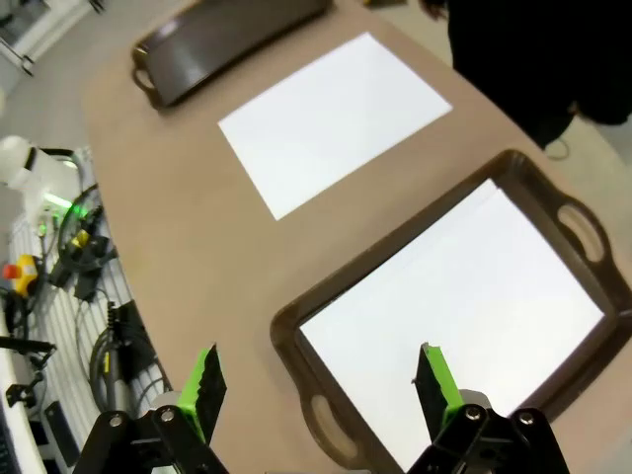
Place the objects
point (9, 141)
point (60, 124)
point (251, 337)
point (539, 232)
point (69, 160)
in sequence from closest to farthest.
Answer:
point (539, 232)
point (251, 337)
point (9, 141)
point (69, 160)
point (60, 124)

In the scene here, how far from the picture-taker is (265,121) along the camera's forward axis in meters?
0.515

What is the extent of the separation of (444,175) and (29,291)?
924 millimetres

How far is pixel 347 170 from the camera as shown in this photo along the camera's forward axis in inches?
17.92

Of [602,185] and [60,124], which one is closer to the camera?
[602,185]

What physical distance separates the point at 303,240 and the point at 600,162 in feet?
4.679

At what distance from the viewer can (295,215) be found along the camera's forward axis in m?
0.458

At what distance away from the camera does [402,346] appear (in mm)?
370

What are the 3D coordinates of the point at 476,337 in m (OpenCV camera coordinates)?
(0.180, 0.095, 0.349)

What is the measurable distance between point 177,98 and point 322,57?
263 millimetres

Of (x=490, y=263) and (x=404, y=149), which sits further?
(x=404, y=149)

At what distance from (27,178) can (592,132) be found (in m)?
1.950

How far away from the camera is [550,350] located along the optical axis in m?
0.318

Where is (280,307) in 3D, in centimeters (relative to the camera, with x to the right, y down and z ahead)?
(-3.3, 7.1, 43.0)

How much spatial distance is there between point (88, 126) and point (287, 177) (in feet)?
1.668

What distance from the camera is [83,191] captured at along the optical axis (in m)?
0.715

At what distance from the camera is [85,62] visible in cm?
219.3

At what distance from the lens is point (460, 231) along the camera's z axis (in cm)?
38.5

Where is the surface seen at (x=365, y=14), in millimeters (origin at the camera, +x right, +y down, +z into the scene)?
(100, -408, 528)

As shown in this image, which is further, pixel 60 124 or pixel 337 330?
pixel 60 124

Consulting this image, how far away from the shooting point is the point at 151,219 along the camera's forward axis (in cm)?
52.8

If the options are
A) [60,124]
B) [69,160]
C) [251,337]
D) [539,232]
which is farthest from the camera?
[60,124]

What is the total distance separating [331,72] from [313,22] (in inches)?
5.63
